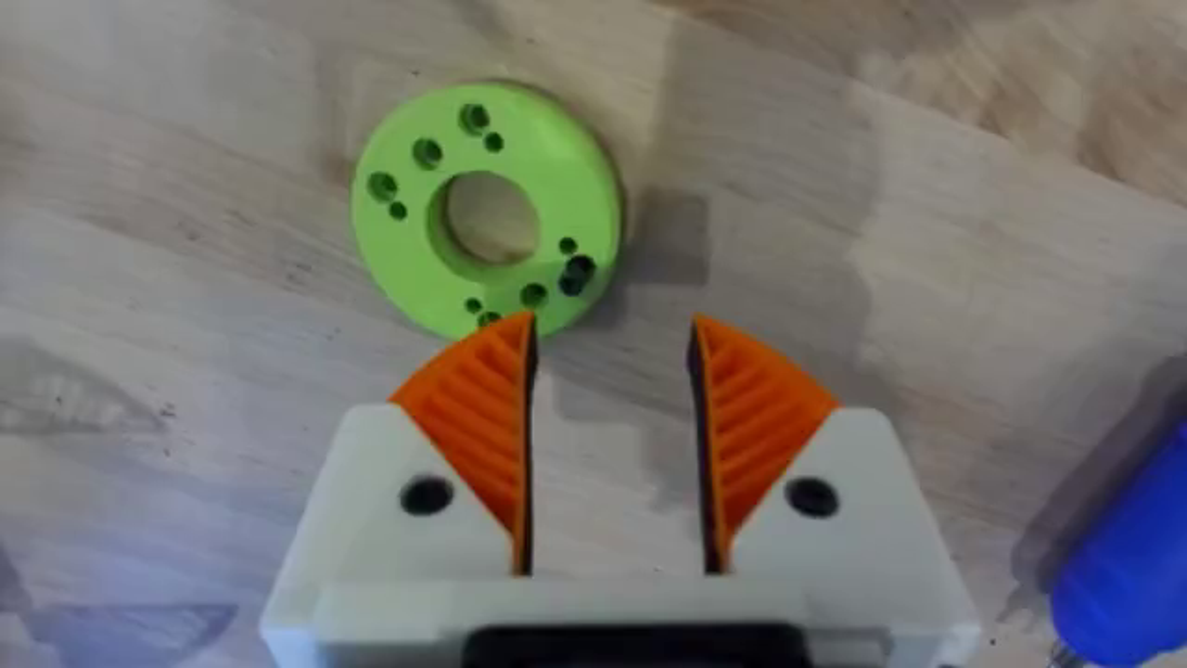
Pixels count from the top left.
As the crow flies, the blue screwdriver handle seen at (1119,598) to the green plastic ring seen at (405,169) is 30.3 cm.
